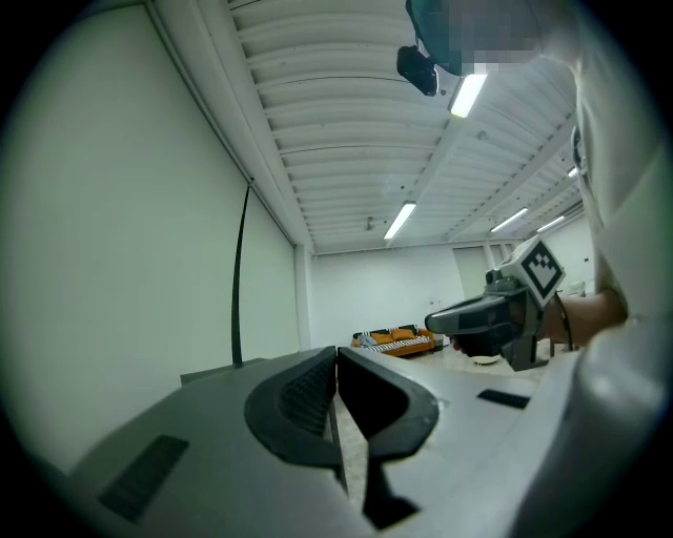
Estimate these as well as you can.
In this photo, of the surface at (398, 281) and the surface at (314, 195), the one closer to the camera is the surface at (314, 195).
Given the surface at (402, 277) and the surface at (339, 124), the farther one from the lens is the surface at (402, 277).
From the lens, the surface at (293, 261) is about 3.09 m away.
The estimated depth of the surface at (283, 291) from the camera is 2.28 m.
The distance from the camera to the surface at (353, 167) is 1.82 m.
